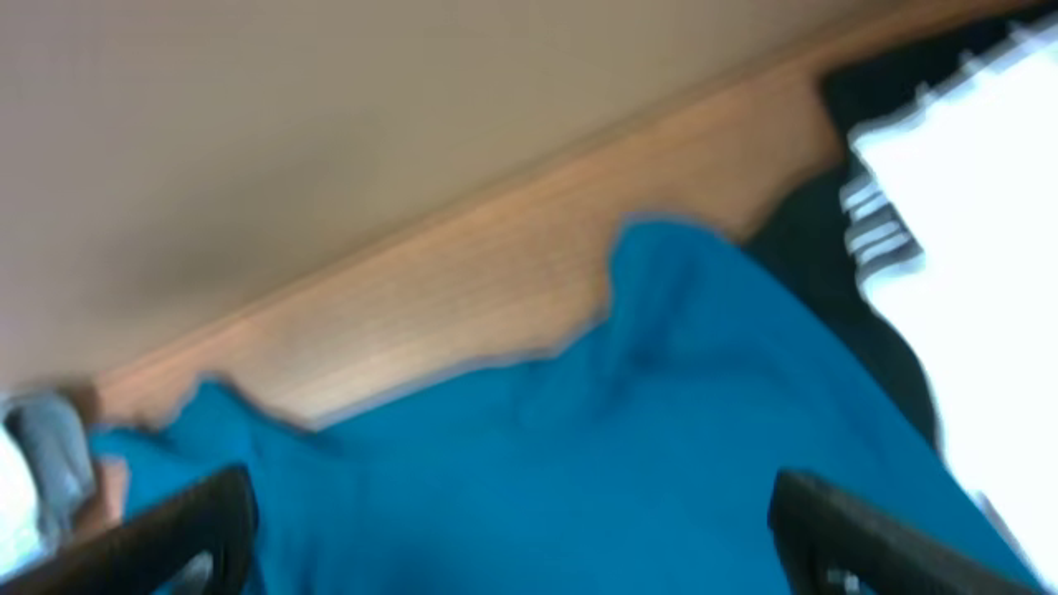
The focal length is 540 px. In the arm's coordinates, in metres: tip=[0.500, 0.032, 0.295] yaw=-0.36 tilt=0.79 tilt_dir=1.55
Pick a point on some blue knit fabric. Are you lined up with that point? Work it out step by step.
Blue knit fabric: pixel (564, 473)
Going straight down, the gripper lands at: (665, 472)
Offset right in the picture ≈ -0.073 m
Offset up in the picture ≈ -0.002 m
Picture right, in the arm's axes = (cos(yaw), sin(yaw)) = (cos(-0.36), sin(-0.36)) = (0.936, -0.352)
Picture up, in the arm's axes = (-sin(yaw), cos(yaw)) = (0.352, 0.936)
Move = offset right × picture right + offset up × picture up = -0.073 × (0.936, -0.352) + (-0.002) × (0.352, 0.936) = (-0.069, 0.024) m
Target = tip + move = (0.500, 0.032) + (-0.069, 0.024) = (0.431, 0.056) m
Length of the move = √((-0.069)² + 0.024²) = 0.073 m
Lined up (within 0.02 m)? 0.073 ≥ 0.02, so no
